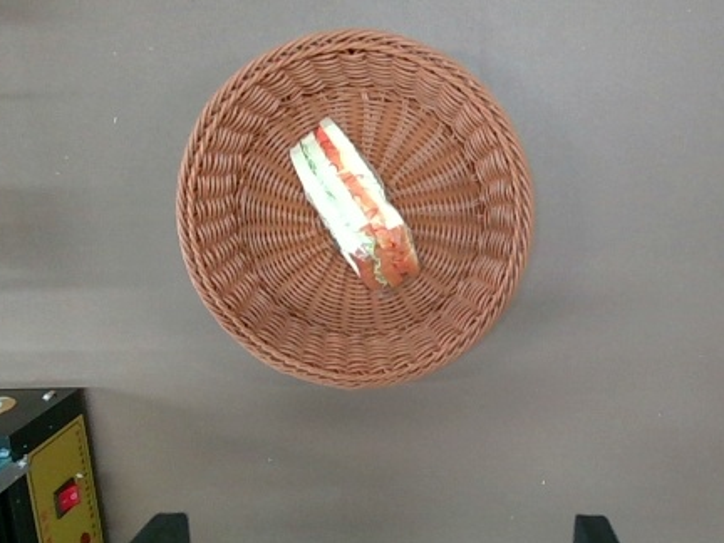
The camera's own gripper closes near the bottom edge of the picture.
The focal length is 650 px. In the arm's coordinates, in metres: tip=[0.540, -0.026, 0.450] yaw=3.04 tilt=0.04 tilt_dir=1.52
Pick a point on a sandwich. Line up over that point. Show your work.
Sandwich: at (356, 200)
Spot straight below the gripper: (417, 274)
Gap right in the picture ~ -0.043 m
Gap up in the picture ~ 0.071 m
Picture right, in the arm's axes = (cos(yaw), sin(yaw)) = (cos(3.04), sin(3.04)) = (-0.995, 0.101)
Picture up, in the arm's axes = (-sin(yaw), cos(yaw)) = (-0.101, -0.995)
Move = gap right * picture right + gap up * picture up = -0.043 * (-0.995, 0.101) + 0.071 * (-0.101, -0.995) = (0.036, -0.075) m
Target = tip + move = (0.540, -0.026) + (0.036, -0.075) = (0.576, -0.101) m
Length of the move = sqrt(0.036**2 + (-0.075)**2) = 0.083 m
Lined up before the move (within 0.02 m)? 0.083 >= 0.02, so no
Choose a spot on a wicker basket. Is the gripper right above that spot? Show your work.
Wicker basket: at (237, 309)
Spot straight below the gripper: (417, 274)
Gap right in the picture ~ -0.155 m
Gap up in the picture ~ -0.023 m
Picture right, in the arm's axes = (cos(yaw), sin(yaw)) = (cos(3.04), sin(3.04)) = (-0.995, 0.101)
Picture up, in the arm's axes = (-sin(yaw), cos(yaw)) = (-0.101, -0.995)
Move = gap right * picture right + gap up * picture up = -0.155 * (-0.995, 0.101) + (-0.023) * (-0.101, -0.995) = (0.157, 0.007) m
Target = tip + move = (0.540, -0.026) + (0.157, 0.007) = (0.697, -0.019) m
Length of the move = sqrt(0.157**2 + 0.007**2) = 0.157 m
Lined up (within 0.02 m)? 0.157 >= 0.02, so no
